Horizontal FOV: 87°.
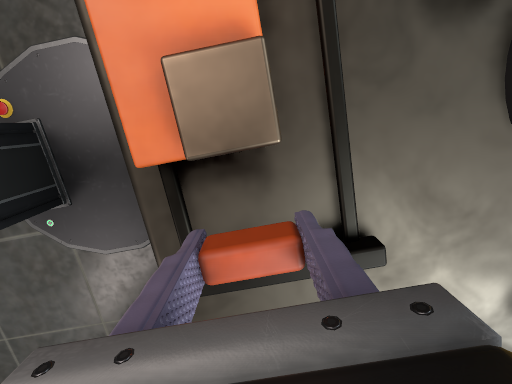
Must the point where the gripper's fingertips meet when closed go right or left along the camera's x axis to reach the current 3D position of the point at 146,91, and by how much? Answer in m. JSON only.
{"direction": "left", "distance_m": 0.066}

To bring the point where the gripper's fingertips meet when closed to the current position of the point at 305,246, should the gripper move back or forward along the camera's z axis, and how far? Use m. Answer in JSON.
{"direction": "back", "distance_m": 0.043}

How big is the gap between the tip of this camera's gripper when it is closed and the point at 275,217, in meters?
0.04

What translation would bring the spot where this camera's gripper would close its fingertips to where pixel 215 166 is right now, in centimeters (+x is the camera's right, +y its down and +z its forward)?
(-2.9, -5.0, 2.1)

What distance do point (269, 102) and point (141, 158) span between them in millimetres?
93

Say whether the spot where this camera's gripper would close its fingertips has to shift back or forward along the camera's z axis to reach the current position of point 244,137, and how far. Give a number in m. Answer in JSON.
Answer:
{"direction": "back", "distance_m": 0.025}

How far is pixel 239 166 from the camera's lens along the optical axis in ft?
0.67

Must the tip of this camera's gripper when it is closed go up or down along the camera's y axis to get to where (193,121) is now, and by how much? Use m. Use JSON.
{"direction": "up", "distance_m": 0.071}

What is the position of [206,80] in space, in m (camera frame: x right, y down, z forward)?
(-0.028, -0.062, 0.150)

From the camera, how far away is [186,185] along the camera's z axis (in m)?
0.21

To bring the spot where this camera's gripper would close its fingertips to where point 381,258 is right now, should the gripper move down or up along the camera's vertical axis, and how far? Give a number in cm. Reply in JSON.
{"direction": "down", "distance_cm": 1.9}

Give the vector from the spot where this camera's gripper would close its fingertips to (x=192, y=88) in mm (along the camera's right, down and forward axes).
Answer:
(-33, -89, -32)

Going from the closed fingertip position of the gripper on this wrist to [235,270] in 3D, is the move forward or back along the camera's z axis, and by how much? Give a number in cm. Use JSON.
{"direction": "back", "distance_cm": 3.5}

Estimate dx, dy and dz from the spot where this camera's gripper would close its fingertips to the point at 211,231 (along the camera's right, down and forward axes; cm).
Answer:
(-3.4, 0.2, 3.5)

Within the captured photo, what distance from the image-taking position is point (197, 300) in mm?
138

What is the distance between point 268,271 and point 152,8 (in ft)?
0.55

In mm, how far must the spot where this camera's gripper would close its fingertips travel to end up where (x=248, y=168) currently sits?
53

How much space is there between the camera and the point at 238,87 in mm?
151

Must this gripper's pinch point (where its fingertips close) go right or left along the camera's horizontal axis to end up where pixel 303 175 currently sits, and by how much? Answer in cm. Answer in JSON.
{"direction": "right", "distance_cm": 3.9}
